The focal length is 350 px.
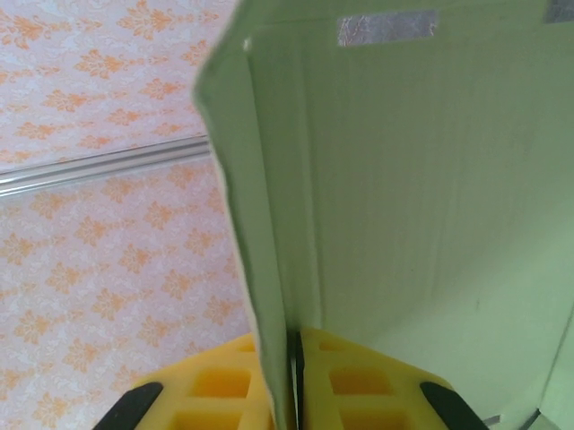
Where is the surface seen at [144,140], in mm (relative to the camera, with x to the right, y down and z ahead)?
(-275, -136, 658)

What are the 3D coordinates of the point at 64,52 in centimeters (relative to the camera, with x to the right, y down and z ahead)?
(-25.1, -17.7, 38.5)

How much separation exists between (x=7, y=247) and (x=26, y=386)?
0.789ft

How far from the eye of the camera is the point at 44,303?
2.023 feet

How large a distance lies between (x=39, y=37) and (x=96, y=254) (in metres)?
0.409

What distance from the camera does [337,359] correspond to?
7.2cm

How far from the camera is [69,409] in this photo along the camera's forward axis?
0.596 metres

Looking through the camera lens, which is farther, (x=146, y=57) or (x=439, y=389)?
(x=146, y=57)

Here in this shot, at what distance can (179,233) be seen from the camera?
0.701 metres

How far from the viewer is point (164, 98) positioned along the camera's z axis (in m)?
0.538

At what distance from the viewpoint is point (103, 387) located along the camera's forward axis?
2.017ft

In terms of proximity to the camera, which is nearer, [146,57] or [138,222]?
[146,57]

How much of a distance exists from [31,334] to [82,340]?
8.2 centimetres

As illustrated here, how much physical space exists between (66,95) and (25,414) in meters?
0.526

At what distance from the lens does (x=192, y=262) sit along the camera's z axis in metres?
0.696

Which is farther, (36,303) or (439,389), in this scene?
(36,303)

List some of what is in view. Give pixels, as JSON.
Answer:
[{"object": "paper box", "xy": [404, 179]}]

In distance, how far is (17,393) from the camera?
58.2cm
